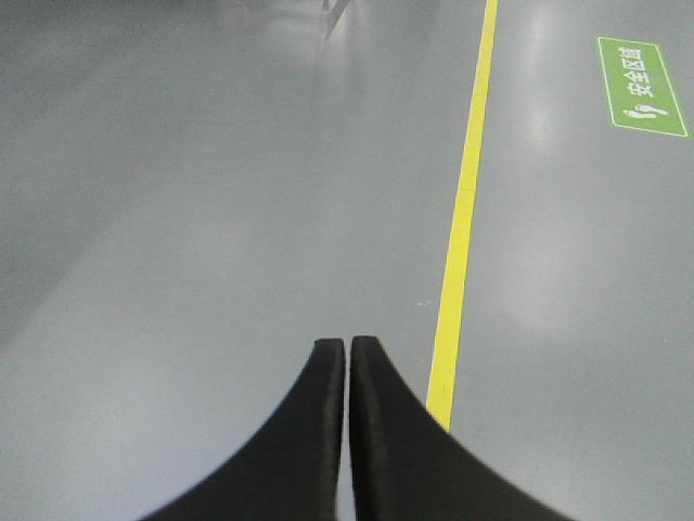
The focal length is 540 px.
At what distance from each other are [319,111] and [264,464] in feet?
6.445

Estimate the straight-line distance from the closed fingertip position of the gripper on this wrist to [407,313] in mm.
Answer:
1233

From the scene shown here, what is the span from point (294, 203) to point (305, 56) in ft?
3.052

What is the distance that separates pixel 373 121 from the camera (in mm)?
1932

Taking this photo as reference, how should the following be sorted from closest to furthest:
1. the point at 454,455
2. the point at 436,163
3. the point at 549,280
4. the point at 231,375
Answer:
the point at 454,455, the point at 231,375, the point at 549,280, the point at 436,163

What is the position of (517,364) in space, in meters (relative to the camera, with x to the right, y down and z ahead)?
(0.395, 0.280, 1.250)

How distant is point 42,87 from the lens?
2007mm

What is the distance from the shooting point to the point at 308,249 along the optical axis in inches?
58.02

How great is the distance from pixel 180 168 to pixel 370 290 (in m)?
0.758

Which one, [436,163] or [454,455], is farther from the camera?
[436,163]

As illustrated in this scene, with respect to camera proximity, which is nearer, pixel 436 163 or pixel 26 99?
pixel 436 163

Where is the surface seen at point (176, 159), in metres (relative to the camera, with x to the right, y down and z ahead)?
(-0.551, -0.273, 1.736)

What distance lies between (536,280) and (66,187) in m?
1.382

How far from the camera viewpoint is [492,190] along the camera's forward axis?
1691 mm

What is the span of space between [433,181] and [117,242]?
0.949 m

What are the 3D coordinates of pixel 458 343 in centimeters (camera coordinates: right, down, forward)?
(26.4, 23.8, 128.1)

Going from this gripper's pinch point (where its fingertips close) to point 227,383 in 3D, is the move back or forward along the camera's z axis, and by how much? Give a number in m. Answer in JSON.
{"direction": "forward", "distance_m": 1.059}

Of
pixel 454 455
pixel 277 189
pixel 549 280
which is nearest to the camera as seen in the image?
pixel 454 455

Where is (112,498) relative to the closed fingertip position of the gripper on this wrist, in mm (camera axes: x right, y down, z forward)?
(-437, 445, 886)

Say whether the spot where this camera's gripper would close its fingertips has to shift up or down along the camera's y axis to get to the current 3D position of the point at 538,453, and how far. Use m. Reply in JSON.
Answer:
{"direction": "down", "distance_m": 0.398}

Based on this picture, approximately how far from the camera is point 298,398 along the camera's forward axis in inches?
3.79

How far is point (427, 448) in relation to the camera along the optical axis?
75mm

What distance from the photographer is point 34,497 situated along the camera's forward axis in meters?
1.001

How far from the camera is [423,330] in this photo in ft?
4.270

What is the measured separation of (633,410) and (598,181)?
822mm

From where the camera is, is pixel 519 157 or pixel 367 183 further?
pixel 519 157

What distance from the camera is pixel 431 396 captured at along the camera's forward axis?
117.7cm
